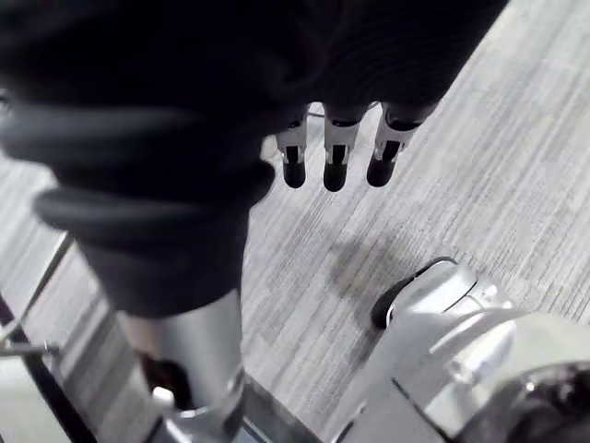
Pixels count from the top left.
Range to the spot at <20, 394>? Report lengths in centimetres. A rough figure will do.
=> around 63 cm
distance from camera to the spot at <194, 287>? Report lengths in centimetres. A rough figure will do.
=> around 11 cm
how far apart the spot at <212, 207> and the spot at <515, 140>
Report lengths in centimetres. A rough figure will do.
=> around 67 cm
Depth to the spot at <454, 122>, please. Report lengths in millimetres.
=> around 578 mm
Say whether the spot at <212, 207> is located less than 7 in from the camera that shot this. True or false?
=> true
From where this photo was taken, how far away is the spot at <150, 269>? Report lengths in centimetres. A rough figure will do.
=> around 10 cm
